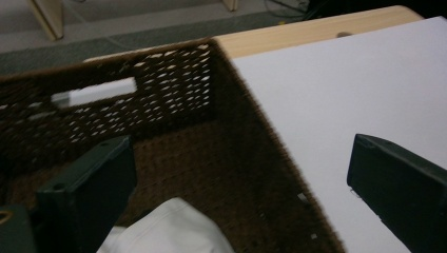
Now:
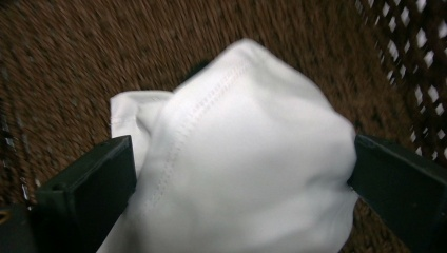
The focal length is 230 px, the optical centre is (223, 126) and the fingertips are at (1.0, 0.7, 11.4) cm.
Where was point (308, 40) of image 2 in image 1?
[213, 195]
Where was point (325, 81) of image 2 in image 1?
[223, 220]
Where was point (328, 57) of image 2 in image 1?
[225, 205]
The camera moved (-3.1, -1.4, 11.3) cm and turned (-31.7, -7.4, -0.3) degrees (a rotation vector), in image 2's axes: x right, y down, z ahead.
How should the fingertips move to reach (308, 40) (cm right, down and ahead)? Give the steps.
Same point in image 1: (213, 195)
Lens distortion: small
With the camera's turn undone = (213, 195) rotated by (31.7, 7.4, 0.3) degrees = (243, 64)
Disparity in x = 243 − 308 = -65 px
Pixels from centre = 243 − 223 = 20 px
Depth = (focal length × move right − pixels from centre × move ahead) / disparity = (230 × (-3.1) − 20 × 11.3) / (-65) = (-713 − 226) / (-65) = -939 / (-65) = 14.4 cm
Right of the camera = (x − centre x) × depth / focal length = (308 − 223) × 14.4 / 230 = 5.3 cm
Down from the camera = (y − centre y) × depth / focal length = (40 − 126) × 14.4 / 230 = -5.4 cm
From the fingertips = (right, down, depth) − fingertips = (5.3, -5.4, 14.4) − (1.0, 0.7, 11.4) = (4.3, -6.1, 3.0) cm
Would closing now pinch that exact spot? no
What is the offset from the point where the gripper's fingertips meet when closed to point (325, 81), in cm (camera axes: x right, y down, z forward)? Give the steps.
Same point in image 1: (223, 220)
Lens distortion: small
With the camera's turn undone = (223, 220) rotated by (31.7, 7.4, 0.3) degrees = (253, 88)
Disparity in x = 253 − 325 = -72 px
Pixels from centre = 253 − 223 = 30 px
Depth = (focal length × move right − pixels from centre × move ahead) / disparity = (230 × (-3.1) − 30 × 11.3) / (-72) = (-713 − 339) / (-72) = -1052 / (-72) = 14.6 cm
Right of the camera = (x − centre x) × depth / focal length = (325 − 223) × 14.6 / 230 = 6.5 cm
Down from the camera = (y − centre y) × depth / focal length = (81 − 126) × 14.6 / 230 = -2.9 cm
From the fingertips = (right, down, depth) − fingertips = (6.5, -2.9, 14.6) − (1.0, 0.7, 11.4) = (5.5, -3.6, 3.2) cm
Would closing now pinch that exact spot? no
